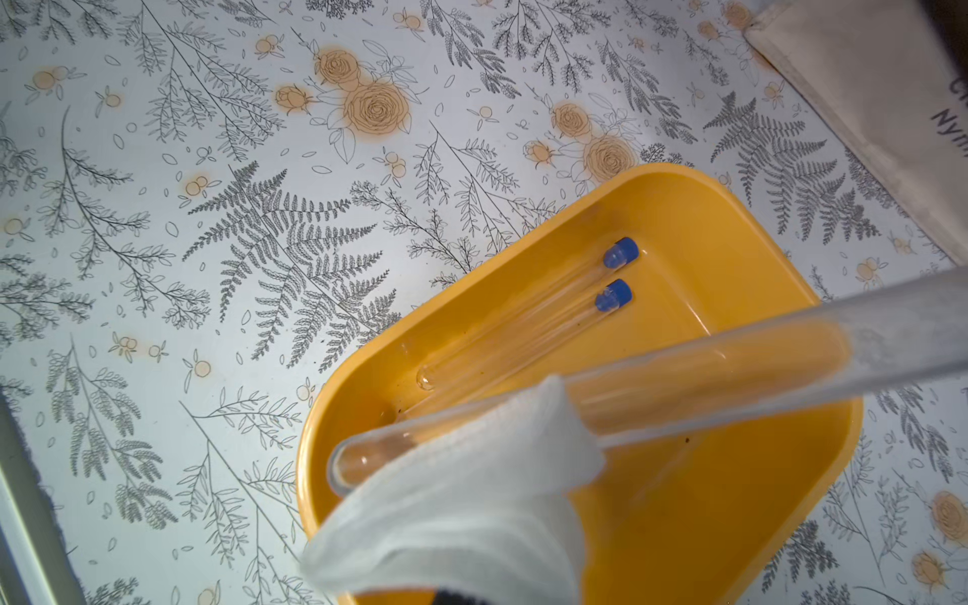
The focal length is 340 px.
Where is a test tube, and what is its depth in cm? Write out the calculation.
Position in the image: (502, 358)
Edges: (430, 394), (624, 281)
Size in pixels = sqrt((624 - 430)**2 + (394 - 281)**2) = 225 px
True size ~ 15.7 cm
Distance from the camera = focal length * true size / size in pixels = 340 * 15.7 / 225 = 23.7 cm
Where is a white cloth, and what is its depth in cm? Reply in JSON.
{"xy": [462, 520], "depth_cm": 7.9}
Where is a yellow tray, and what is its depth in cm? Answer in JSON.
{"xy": [693, 505], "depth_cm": 19.8}
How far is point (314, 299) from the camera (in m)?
0.243
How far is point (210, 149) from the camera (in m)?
0.261
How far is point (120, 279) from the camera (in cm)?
23.5
